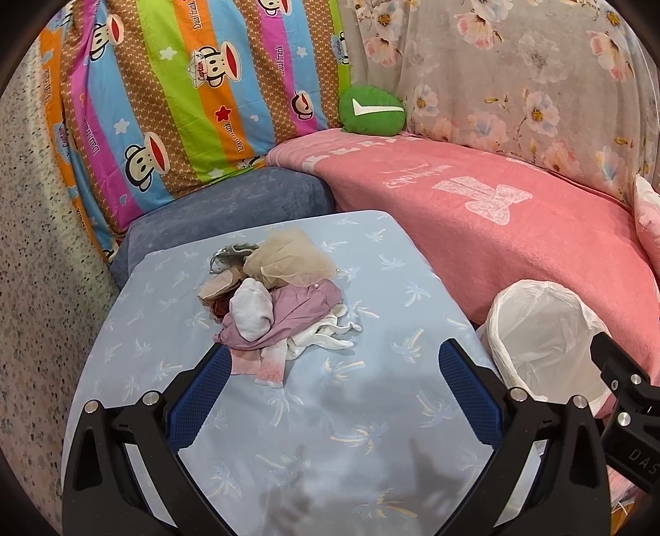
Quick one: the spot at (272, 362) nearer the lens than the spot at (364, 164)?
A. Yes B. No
A
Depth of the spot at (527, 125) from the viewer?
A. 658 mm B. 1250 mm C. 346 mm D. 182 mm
A
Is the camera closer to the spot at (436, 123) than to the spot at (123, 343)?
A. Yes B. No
B
